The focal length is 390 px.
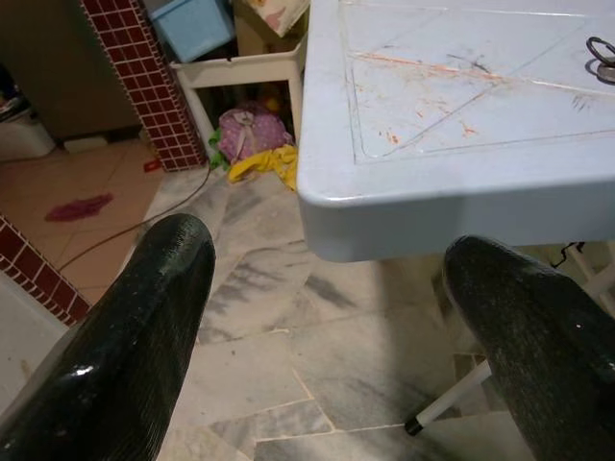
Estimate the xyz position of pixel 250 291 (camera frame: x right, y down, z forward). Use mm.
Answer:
(-178, 171, 1108)

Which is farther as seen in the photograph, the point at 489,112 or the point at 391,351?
the point at 391,351

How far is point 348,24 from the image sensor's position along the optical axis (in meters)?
0.361

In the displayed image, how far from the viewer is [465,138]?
0.683 feet

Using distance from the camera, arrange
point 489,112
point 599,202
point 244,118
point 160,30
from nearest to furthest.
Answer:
point 599,202 → point 489,112 → point 160,30 → point 244,118

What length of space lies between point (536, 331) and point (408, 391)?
86.7cm

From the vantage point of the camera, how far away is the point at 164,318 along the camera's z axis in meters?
0.067

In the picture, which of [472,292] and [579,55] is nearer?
[472,292]

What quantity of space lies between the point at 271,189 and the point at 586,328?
4.548ft

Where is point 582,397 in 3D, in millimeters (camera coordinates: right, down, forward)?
(41, 25, 59)

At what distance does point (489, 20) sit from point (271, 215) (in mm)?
1053

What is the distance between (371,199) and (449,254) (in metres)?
0.088

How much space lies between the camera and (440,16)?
34.2cm

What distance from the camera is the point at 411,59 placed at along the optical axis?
11.31 inches

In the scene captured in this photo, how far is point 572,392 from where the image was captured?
6.1 centimetres

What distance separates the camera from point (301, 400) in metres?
0.873

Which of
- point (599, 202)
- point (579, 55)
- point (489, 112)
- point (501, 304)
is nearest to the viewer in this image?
point (501, 304)

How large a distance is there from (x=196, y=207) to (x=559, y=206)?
134.9 cm

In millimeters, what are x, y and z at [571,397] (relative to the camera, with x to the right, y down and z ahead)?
(41, 26, 61)

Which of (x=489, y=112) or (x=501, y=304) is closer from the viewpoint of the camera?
(x=501, y=304)

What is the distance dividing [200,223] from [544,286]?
75 mm

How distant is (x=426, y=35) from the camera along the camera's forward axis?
31.6cm

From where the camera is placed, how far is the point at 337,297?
1.046 meters
